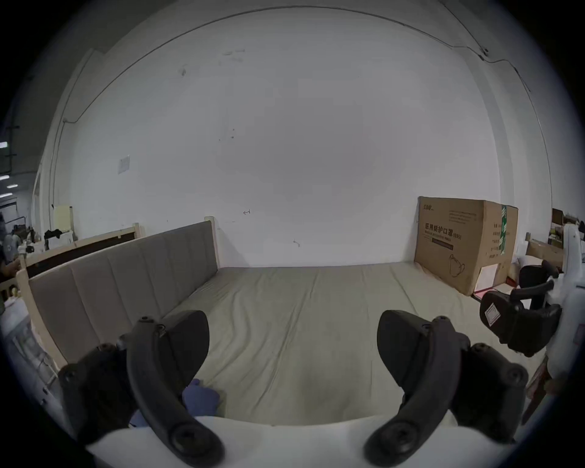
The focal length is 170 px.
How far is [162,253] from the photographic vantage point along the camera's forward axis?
2.068 feet

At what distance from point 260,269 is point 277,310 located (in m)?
0.516

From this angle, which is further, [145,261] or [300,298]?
[300,298]

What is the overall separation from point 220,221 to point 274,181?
1.557 ft

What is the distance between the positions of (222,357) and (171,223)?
47.28 inches

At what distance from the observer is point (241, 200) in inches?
44.52

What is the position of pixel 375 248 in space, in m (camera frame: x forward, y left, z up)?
(1.141, -0.587, -0.099)

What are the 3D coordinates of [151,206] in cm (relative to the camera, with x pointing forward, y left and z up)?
(118.2, 124.4, 24.8)

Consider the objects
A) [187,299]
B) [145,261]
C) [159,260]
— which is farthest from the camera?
[187,299]

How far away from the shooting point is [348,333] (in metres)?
0.520

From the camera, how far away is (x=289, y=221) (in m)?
1.140

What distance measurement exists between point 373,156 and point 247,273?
1.148 metres

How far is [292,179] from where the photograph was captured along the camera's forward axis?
1085mm

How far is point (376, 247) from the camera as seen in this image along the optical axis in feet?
3.739

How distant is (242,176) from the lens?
1097mm

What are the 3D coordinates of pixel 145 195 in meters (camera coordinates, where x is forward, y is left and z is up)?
(1.167, 1.327, 0.353)

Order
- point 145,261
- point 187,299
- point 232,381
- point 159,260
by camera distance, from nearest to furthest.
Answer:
point 232,381 < point 145,261 < point 159,260 < point 187,299

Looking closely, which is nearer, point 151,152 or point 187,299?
point 187,299

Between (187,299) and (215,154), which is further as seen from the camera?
(215,154)

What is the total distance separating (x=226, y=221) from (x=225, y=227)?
43 mm

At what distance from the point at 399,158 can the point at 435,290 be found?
0.892 metres

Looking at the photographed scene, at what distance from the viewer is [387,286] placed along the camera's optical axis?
2.663ft

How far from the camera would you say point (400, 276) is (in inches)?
35.61
